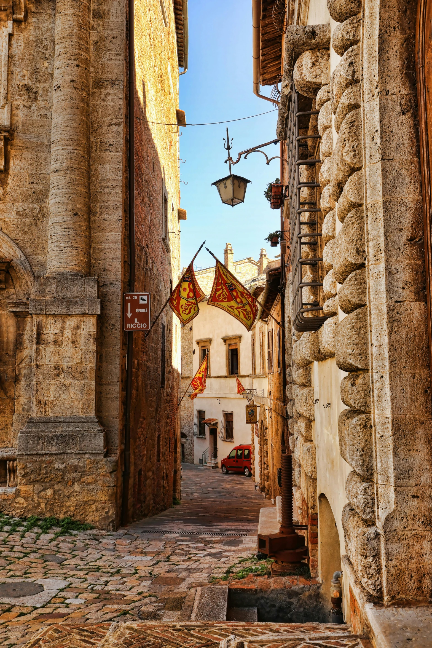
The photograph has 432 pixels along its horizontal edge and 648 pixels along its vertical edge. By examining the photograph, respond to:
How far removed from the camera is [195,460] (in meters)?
33.8

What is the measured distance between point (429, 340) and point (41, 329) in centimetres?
670

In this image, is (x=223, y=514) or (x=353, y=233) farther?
(x=223, y=514)

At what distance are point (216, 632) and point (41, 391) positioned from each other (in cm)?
596

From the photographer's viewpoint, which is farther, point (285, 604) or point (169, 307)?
point (169, 307)

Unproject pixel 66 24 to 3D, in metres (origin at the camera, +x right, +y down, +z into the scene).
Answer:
(-2.35, -4.71, 8.59)

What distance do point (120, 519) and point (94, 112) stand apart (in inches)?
251

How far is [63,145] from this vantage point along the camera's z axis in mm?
8359

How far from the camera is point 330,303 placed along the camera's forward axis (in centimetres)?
339

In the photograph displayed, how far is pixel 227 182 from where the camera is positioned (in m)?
9.02

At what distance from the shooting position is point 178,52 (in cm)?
2005

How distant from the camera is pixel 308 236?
13.6ft

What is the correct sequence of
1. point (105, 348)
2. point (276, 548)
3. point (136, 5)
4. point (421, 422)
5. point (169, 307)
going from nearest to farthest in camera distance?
point (421, 422)
point (276, 548)
point (105, 348)
point (136, 5)
point (169, 307)

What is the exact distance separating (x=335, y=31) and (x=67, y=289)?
6.04 meters

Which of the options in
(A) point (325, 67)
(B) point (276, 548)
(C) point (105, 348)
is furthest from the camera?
(C) point (105, 348)

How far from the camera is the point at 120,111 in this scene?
8.77m

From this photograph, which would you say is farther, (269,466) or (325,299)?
(269,466)

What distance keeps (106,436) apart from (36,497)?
4.14ft

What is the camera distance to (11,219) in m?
8.60

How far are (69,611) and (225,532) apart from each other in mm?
3738

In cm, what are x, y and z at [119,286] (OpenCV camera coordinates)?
(-149, -58, 844)

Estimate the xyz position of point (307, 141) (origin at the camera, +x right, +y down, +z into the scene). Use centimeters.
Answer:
(83, -165, 493)

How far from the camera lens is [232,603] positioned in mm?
4438
